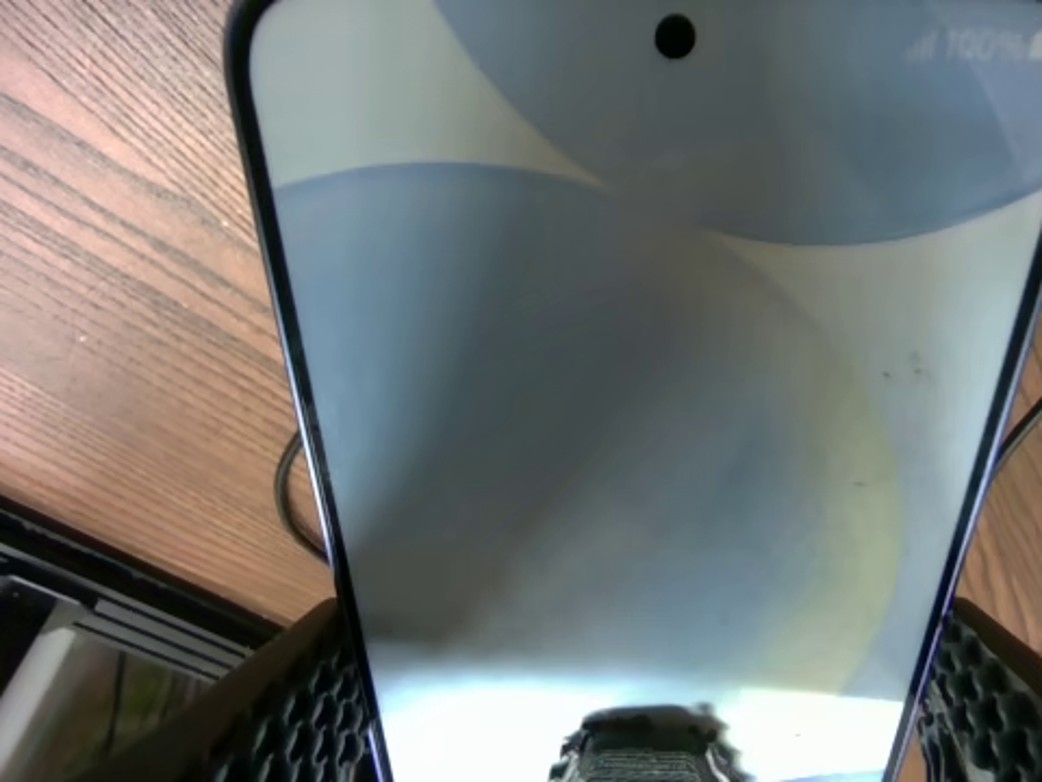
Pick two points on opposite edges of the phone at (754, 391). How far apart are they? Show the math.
Actual size ≈ 7.4 cm
Edges: (294, 391), (1012, 391)
Size in pixels = 1012 − 294 = 718 px
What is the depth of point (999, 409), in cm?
7.2
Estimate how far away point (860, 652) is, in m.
0.088
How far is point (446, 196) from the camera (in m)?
0.064
